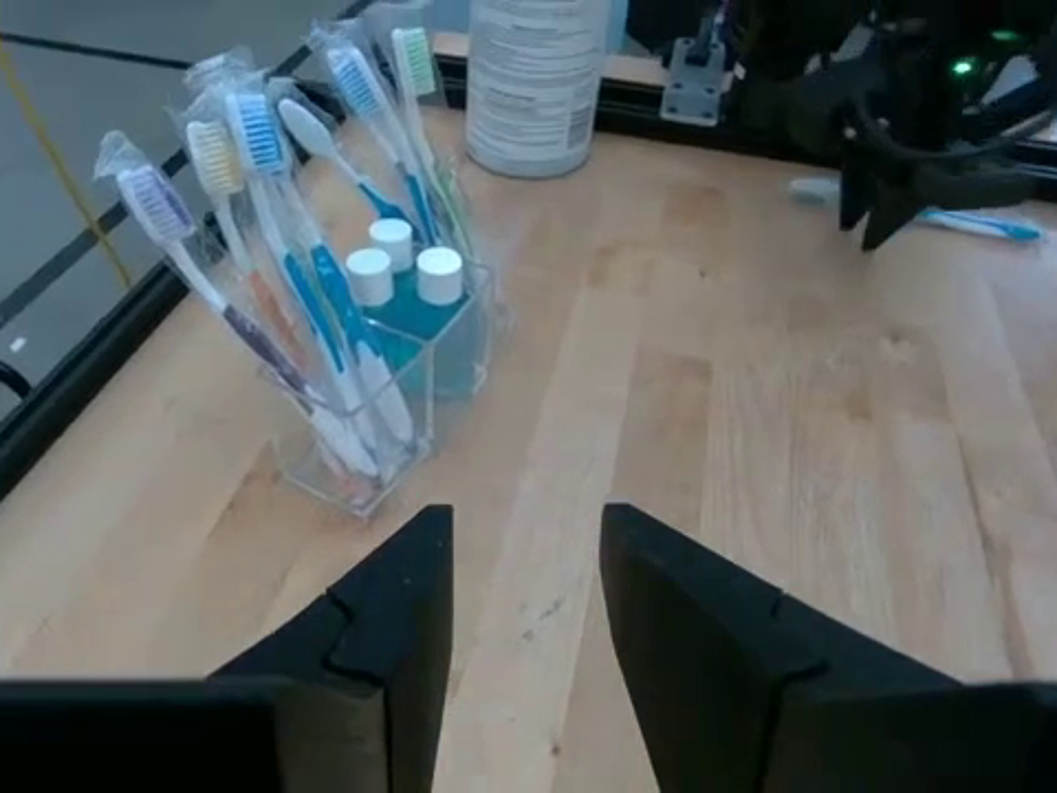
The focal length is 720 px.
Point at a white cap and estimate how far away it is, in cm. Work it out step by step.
Location: (439, 261)
Opposite edges: (439, 247), (439, 305)
Span in the image = 305 - 247 = 58 px
Real span ~ 2.8 cm
Depth = focal length * real span / span in the image = 720 * 2.8 / 58 = 34.8 cm
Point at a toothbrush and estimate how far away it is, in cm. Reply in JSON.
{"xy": [155, 205], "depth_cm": 26.8}
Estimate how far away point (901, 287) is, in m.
0.500
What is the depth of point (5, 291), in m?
1.830
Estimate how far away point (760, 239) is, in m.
0.538
